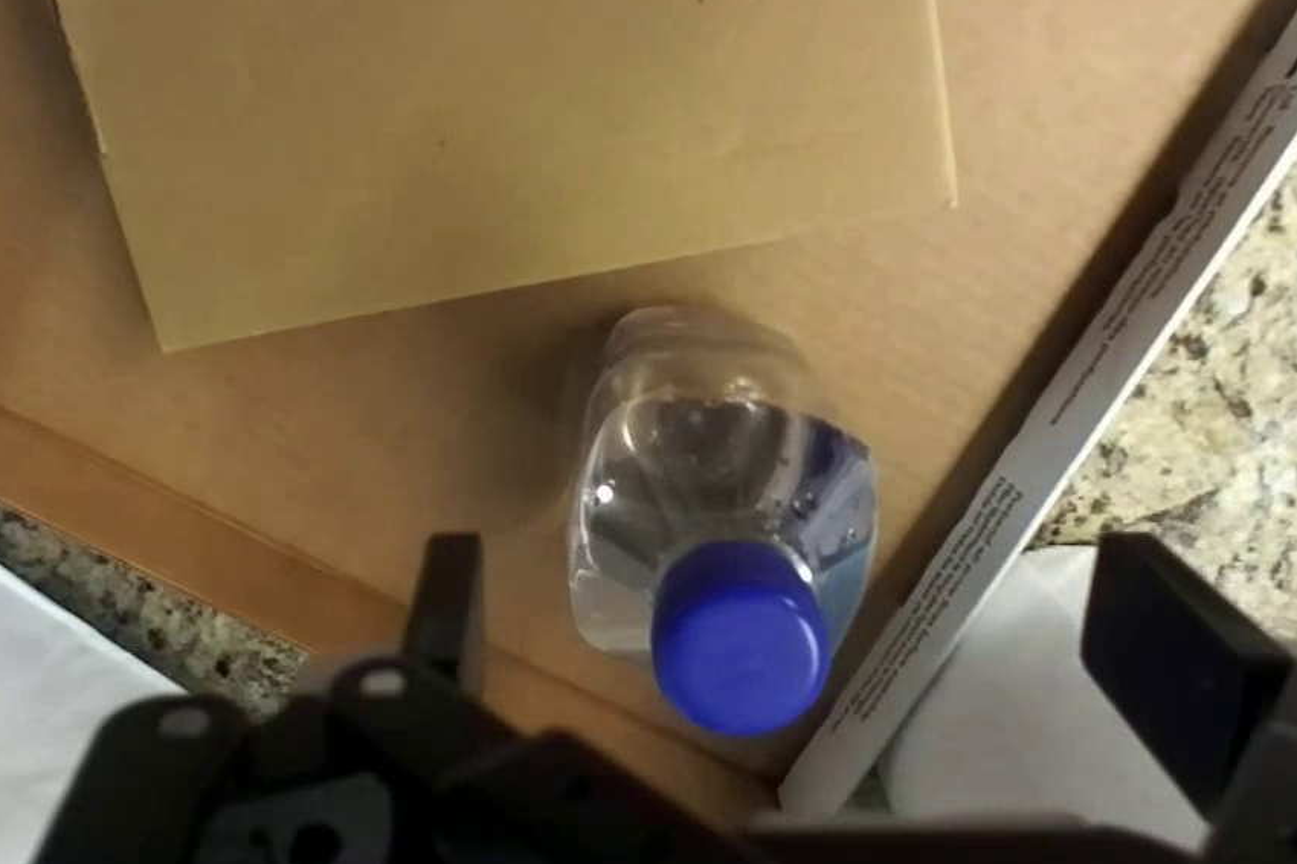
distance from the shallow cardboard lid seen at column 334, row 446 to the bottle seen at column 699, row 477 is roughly 178 mm
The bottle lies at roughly 223 mm from the camera.
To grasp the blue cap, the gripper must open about 30 mm.
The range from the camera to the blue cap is 186 mm.
